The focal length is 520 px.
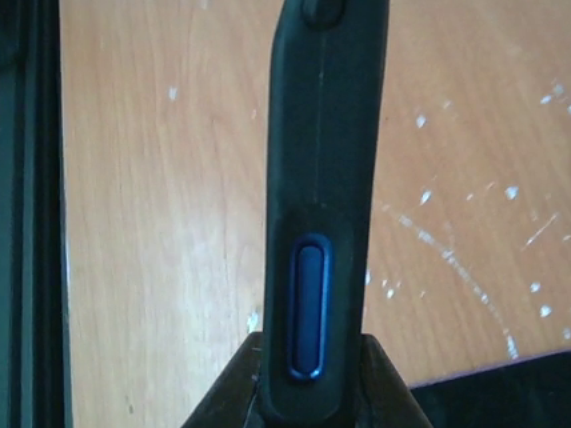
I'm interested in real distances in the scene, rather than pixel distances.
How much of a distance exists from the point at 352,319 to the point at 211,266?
0.879ft

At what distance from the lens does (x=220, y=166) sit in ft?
1.14

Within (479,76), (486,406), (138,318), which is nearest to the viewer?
(486,406)

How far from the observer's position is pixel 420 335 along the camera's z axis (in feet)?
0.90

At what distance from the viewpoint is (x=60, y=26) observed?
17.65 inches

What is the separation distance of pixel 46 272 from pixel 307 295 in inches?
13.97

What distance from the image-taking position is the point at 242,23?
0.38 metres

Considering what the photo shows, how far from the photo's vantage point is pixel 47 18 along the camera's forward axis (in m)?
0.46

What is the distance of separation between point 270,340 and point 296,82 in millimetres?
32

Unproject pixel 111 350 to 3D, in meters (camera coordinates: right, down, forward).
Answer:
(-0.108, 0.084, 0.334)

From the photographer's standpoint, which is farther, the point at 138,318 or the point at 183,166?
the point at 183,166

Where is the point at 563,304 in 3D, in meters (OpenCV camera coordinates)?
(0.138, 0.045, 0.256)

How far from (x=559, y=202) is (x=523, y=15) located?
0.401 feet

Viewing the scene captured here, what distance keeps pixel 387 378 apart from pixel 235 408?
22 millimetres

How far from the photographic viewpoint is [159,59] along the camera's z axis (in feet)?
1.30

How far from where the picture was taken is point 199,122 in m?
0.37

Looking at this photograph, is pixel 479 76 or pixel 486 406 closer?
pixel 486 406

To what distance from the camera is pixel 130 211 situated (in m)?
0.36

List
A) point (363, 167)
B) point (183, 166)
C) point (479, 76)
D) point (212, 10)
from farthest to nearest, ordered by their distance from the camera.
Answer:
point (212, 10), point (183, 166), point (479, 76), point (363, 167)

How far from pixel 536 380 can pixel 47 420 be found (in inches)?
11.32

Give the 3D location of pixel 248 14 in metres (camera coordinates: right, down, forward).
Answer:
(-0.027, -0.149, 0.381)

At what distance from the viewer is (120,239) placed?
0.36 meters

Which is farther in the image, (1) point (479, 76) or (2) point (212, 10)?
(2) point (212, 10)
